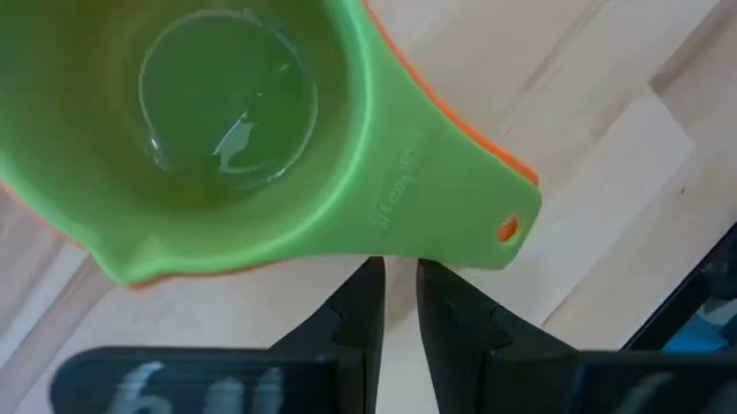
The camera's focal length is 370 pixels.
Operator: Which would the camera see as farther away: the green cup at (230, 104) or the surface at (635, 47)?
A. the surface at (635, 47)
B. the green cup at (230, 104)
Robot: A.
Operator: how much behind the surface at (198, 335) is the surface at (713, 309)
A. 0.071m
B. 0.013m
C. 0.041m
D. 0.023m
Robot: C.
Operator: Distance of the surface at (542, 97) from the lens?
A. 0.683m
B. 0.251m
C. 0.152m
D. 0.414m
Robot: C.
Operator: Give me the range from the camera to the surface at (679, 277).
A. 0.191m
B. 0.326m
Robot: A.
Operator: what is distance between the green cup at (230, 104) and the surface at (679, 277)
A. 0.161m
B. 0.229m
Robot: B.
Operator: What's the distance to the surface at (286, 162) from the camera position?
A. 0.128m
B. 0.604m
C. 0.278m
Robot: A.
